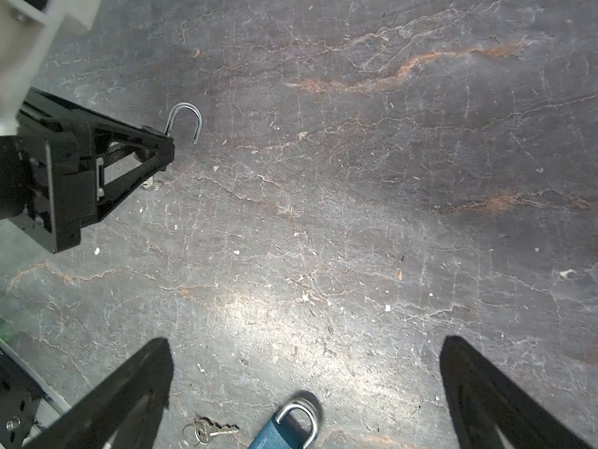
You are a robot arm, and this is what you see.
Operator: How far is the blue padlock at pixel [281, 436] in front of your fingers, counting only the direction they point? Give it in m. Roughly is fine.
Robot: 0.05 m.
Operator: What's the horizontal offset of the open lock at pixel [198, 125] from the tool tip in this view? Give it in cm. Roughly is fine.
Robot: That's 10 cm to the left.
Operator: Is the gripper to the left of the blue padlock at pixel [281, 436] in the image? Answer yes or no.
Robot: no
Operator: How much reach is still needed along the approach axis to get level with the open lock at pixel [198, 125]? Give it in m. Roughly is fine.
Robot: 0.22 m.
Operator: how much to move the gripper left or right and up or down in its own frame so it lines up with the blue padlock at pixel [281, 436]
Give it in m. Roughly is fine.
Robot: It's 0.02 m to the left and 0.16 m down.
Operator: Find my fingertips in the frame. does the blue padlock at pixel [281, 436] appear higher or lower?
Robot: In the frame, the blue padlock at pixel [281, 436] appears lower than the fingertips.
